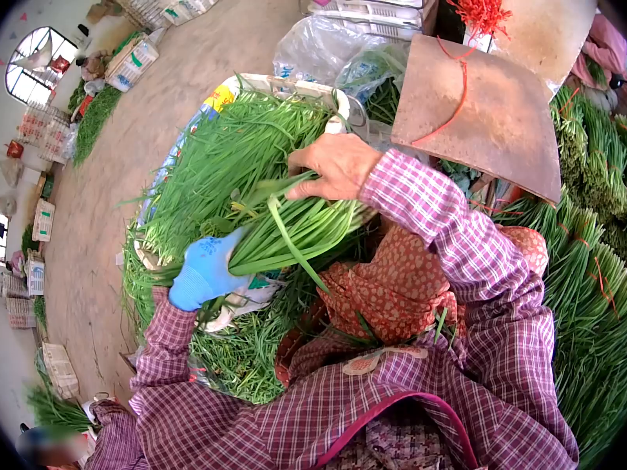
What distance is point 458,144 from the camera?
0.39 metres

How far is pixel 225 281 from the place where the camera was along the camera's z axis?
30.3 cm

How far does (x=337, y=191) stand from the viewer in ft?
0.80

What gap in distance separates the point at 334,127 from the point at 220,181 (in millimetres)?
320

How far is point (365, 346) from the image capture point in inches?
15.11

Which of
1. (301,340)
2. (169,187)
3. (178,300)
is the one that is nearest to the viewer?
(178,300)

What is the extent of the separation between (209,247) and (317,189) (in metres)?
0.16

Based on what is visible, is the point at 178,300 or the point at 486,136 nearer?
the point at 178,300

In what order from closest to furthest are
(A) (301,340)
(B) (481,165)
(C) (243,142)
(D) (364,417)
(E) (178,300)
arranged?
(D) (364,417), (E) (178,300), (B) (481,165), (A) (301,340), (C) (243,142)

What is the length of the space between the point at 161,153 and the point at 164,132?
144 millimetres

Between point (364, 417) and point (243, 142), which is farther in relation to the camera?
point (243, 142)

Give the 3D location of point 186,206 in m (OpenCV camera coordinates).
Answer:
(-0.364, -0.080, 0.619)

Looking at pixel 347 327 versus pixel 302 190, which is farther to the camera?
pixel 347 327

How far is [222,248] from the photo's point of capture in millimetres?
305

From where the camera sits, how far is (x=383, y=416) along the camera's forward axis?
0.19 meters

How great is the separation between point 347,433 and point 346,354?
0.819ft

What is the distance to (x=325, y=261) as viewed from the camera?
726mm

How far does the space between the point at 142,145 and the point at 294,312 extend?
1.51 meters

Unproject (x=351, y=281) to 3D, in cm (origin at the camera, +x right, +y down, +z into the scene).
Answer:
(7.3, 9.0, 45.7)

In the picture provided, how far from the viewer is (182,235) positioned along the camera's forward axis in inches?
23.78

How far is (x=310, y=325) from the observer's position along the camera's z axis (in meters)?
0.51

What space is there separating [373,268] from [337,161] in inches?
10.77

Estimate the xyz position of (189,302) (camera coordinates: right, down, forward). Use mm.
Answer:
(-157, 86, 269)
